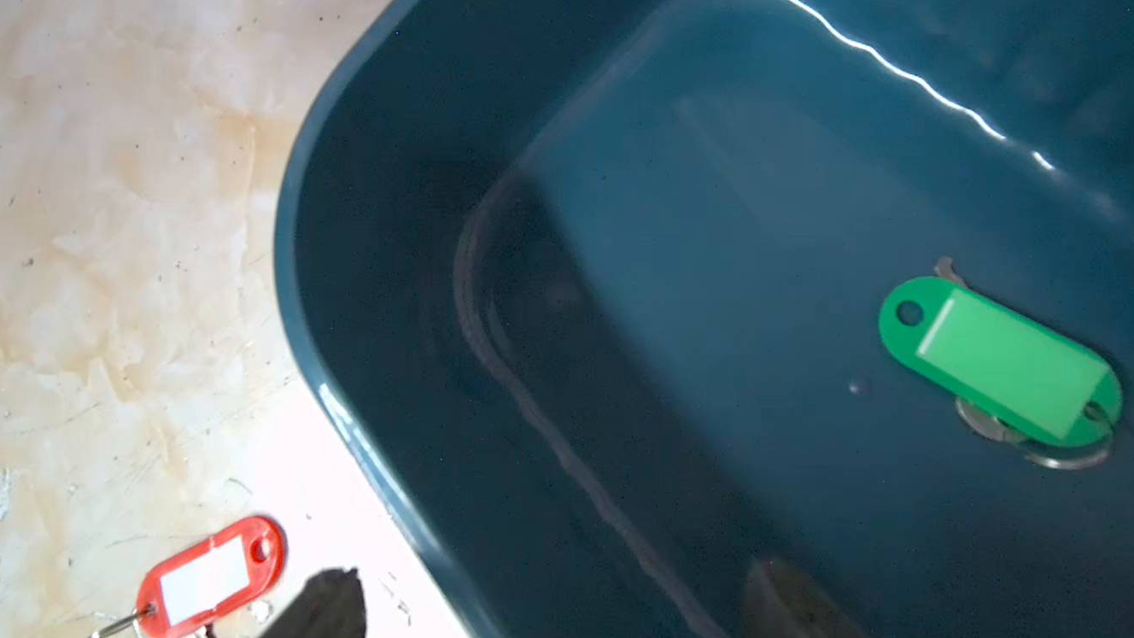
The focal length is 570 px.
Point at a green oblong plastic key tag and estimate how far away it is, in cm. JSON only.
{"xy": [978, 348], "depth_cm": 13.3}
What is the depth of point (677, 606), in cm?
14.4
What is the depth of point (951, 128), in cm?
15.1
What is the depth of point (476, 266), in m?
0.18
